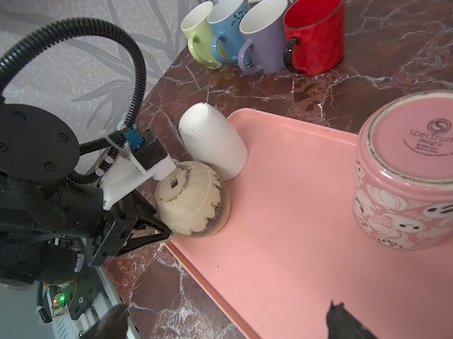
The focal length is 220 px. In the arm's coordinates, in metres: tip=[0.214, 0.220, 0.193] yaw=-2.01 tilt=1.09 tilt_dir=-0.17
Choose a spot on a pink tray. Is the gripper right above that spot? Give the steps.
Pink tray: pixel (292, 256)
Spot straight below the gripper: (303, 328)
Offset right in the image ≈ -0.001 m
Offset up in the image ≈ 0.070 m
Image right, in the arm's axes = (cos(yaw), sin(yaw)) = (cos(-2.01), sin(-2.01)) = (-0.425, -0.905)
Image up, in the arm's axes = (-sin(yaw), cos(yaw)) = (0.905, -0.425)
Move = offset right · image right + offset up · image up = -0.001 · (-0.425, -0.905) + 0.070 · (0.905, -0.425) = (0.064, -0.029) m
Goal = tip + move = (0.214, 0.220) + (0.064, -0.029) = (0.278, 0.191) m
Distance to move = √(0.064² + (-0.029)²) = 0.070 m
Lined up (within 0.02 m)? 0.070 ≥ 0.02, so no
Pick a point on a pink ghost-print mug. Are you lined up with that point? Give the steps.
Pink ghost-print mug: pixel (441, 144)
Spot straight below the gripper: (303, 328)
Offset right in the image ≈ 0.128 m
Offset up in the image ≈ 0.095 m
Image right, in the arm's axes = (cos(yaw), sin(yaw)) = (cos(-2.01), sin(-2.01)) = (-0.425, -0.905)
Image up, in the arm's axes = (-sin(yaw), cos(yaw)) = (0.905, -0.425)
Move = offset right · image right + offset up · image up = 0.128 · (-0.425, -0.905) + 0.095 · (0.905, -0.425) = (0.032, -0.156) m
Goal = tip + move = (0.214, 0.220) + (0.032, -0.156) = (0.246, 0.064) m
Distance to move = √(0.032² + (-0.156)²) = 0.159 m
Lined up (within 0.02 m)? 0.159 ≥ 0.02, so no
